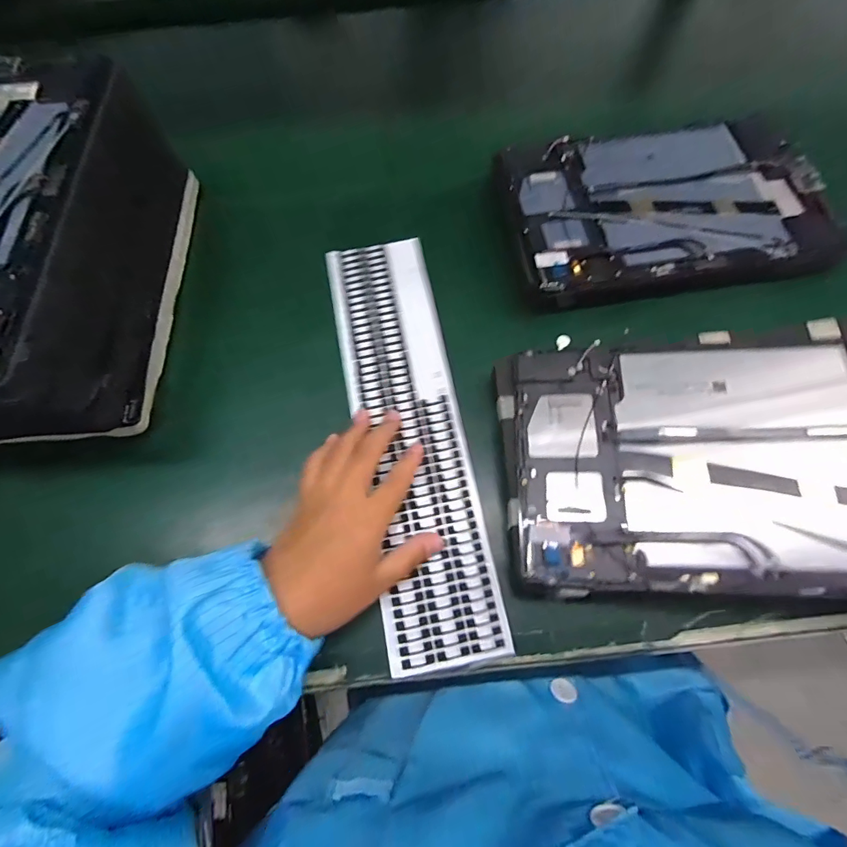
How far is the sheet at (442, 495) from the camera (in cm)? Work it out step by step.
Endpoints: (386, 244), (453, 670)
Physical size ≈ 30.5 cm
Size in pixels = sqrt((453 - 386)^2 + (670 - 244)^2) = 431 px
Focal length ≈ 440 px
Depth = focal length * physical size / size in pixels = 440 * 30.5 / 431 = 31.1 cm
